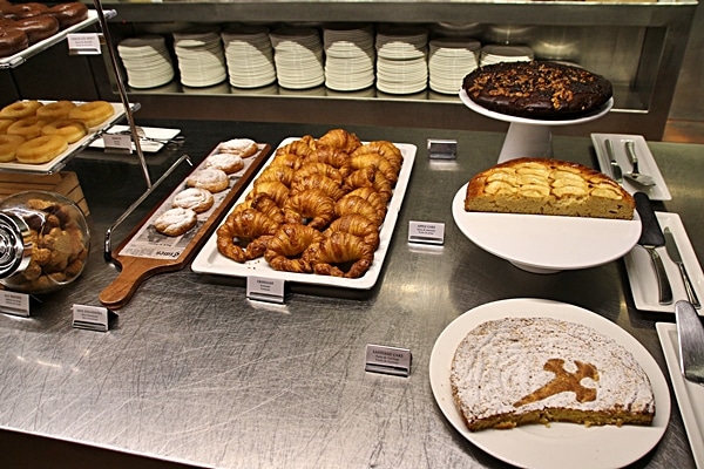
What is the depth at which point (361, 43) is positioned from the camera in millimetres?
2816

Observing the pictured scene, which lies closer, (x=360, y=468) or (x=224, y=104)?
(x=360, y=468)

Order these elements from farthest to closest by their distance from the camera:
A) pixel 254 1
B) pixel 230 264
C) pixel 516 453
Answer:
pixel 254 1 > pixel 230 264 > pixel 516 453

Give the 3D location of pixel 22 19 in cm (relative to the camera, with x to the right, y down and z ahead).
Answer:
(-94, -62, 164)

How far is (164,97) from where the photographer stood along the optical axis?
3.16 metres

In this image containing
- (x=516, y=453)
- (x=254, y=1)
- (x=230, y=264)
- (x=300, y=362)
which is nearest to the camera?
(x=516, y=453)

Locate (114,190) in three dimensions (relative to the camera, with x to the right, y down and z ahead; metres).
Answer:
(-0.77, -0.14, 1.85)

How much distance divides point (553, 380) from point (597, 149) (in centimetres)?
106

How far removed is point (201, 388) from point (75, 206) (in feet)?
1.98

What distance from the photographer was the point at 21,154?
159cm

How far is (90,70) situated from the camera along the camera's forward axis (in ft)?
10.8

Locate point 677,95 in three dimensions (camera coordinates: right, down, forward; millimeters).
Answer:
(1768, -755, 3117)

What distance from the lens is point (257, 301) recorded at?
140 centimetres

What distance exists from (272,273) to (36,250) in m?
0.54

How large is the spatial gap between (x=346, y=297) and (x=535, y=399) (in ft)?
1.69

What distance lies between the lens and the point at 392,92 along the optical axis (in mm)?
2900

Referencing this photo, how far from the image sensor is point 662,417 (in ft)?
3.30

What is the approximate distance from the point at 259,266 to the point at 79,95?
8.31ft

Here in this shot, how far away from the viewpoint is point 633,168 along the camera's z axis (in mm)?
1735

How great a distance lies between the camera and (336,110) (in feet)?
9.82

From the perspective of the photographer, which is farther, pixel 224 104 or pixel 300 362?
pixel 224 104

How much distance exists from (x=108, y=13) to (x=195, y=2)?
1284 mm
